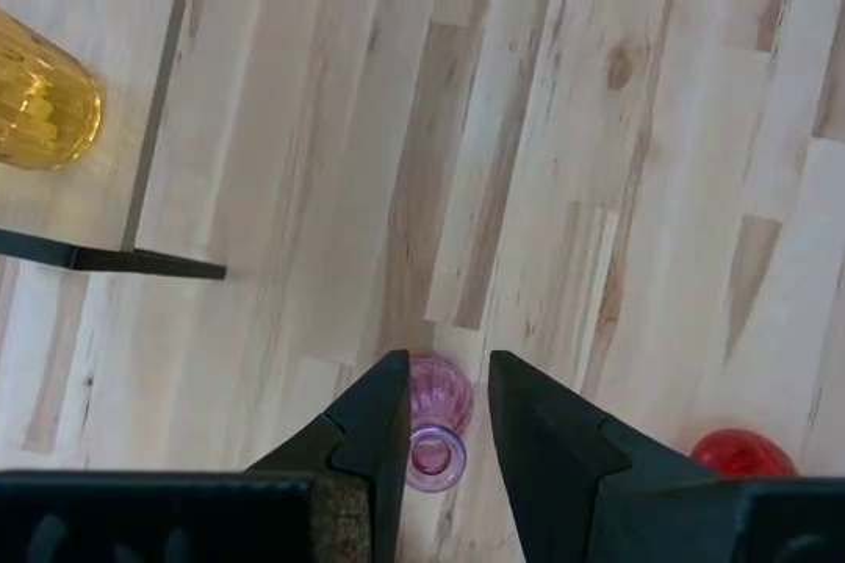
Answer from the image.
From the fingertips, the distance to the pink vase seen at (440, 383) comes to 11.4 inches.
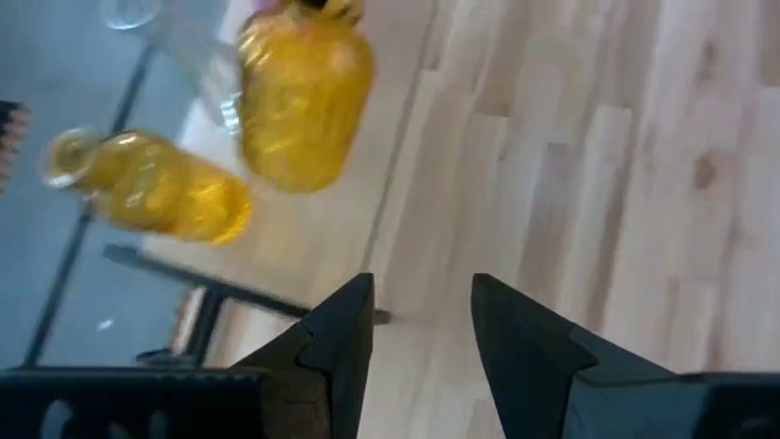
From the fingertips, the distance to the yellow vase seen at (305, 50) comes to 4.4 inches.
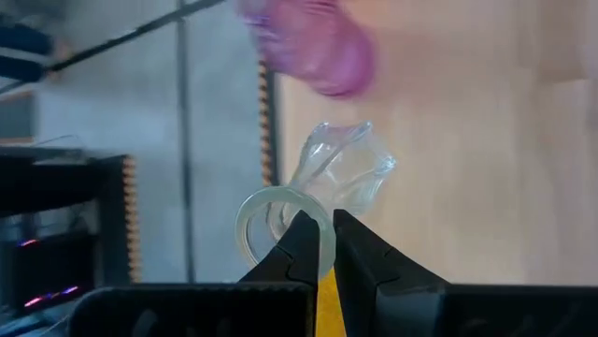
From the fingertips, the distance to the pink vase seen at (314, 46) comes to 4.9 inches.
